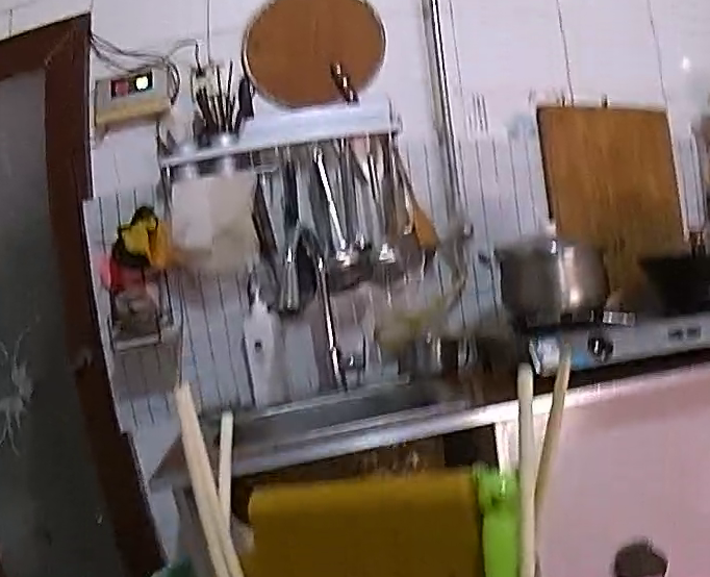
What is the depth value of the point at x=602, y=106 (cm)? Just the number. 173.1
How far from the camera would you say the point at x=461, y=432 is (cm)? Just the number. 116.6
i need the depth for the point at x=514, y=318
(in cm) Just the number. 137.4
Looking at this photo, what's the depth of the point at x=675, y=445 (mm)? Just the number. 1195
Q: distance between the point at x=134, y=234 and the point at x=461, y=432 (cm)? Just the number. 83.0
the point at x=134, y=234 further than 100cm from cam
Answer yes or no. yes
